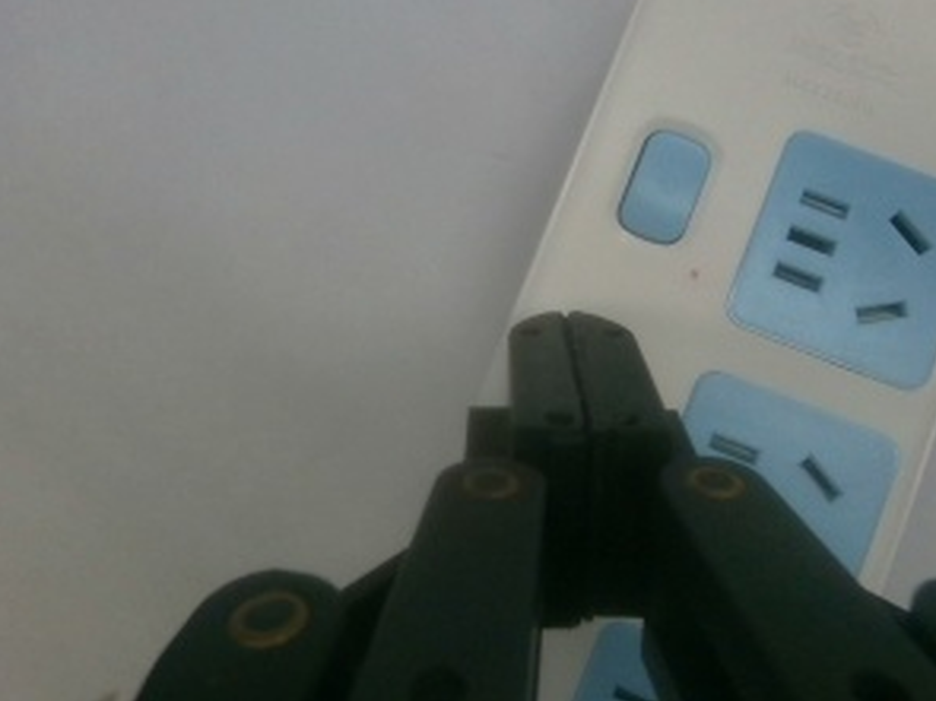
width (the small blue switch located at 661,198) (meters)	0.011
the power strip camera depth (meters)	0.112
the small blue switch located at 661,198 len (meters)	0.018
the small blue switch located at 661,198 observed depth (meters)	0.113
